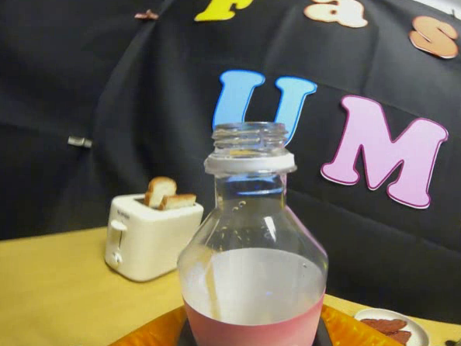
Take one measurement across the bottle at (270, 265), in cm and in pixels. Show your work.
Real size ≈ 5.9 cm
Edge pixels: (177, 265), (327, 265)
Apparent size = 327 - 177 = 150 px
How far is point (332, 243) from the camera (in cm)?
73.4
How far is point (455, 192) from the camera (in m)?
0.621
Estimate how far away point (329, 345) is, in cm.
9.5
